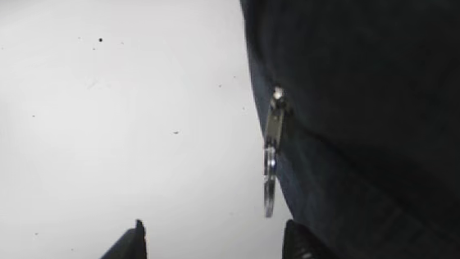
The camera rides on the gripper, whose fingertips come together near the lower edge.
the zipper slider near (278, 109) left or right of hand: Right
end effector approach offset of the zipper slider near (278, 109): 1.0 centimeters
